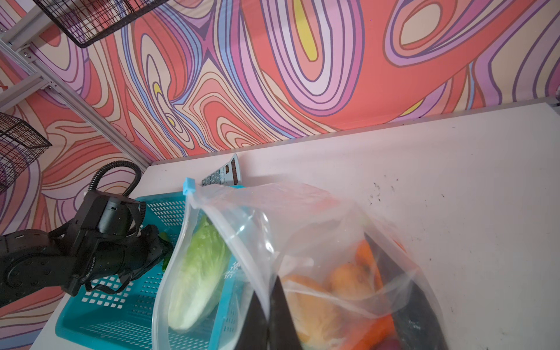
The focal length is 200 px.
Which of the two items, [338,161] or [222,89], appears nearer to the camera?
[338,161]

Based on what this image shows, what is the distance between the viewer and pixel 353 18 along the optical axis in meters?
0.369

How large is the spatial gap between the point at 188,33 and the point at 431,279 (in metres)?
0.633

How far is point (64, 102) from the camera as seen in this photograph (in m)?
0.623

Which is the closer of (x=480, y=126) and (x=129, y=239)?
(x=129, y=239)

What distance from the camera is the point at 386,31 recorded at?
372 millimetres

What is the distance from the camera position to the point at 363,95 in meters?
0.464

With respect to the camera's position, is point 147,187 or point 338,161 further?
point 147,187

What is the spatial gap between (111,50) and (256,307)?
0.703 m

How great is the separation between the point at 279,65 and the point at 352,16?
0.543ft

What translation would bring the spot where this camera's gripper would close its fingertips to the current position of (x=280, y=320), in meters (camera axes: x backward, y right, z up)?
(0.028, 0.005, 0.004)

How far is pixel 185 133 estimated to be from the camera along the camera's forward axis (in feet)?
2.240

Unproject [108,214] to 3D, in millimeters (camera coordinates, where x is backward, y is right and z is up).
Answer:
(-297, -242, -57)

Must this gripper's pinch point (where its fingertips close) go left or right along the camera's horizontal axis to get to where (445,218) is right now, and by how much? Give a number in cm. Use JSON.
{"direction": "right", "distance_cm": 28.8}

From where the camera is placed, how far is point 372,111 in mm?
489

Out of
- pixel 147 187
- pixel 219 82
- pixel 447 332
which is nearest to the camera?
pixel 447 332

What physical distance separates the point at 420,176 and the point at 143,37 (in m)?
0.682

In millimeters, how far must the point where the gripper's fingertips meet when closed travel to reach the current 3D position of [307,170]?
407

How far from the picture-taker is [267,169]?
53.8 centimetres

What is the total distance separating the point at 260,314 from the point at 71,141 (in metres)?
0.867

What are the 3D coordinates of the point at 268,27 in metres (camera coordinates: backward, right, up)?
(-0.408, 0.000, 0.287)

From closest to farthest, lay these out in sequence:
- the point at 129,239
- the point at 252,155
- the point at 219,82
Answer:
1. the point at 129,239
2. the point at 219,82
3. the point at 252,155

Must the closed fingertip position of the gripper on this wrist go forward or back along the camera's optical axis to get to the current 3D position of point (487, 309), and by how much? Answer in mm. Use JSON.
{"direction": "forward", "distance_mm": 150}

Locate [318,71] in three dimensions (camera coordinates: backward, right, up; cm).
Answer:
(-45.0, 11.3, 22.1)

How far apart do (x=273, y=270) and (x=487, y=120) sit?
54.3 centimetres

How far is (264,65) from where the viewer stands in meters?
0.466

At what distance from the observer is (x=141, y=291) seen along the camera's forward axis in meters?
0.447
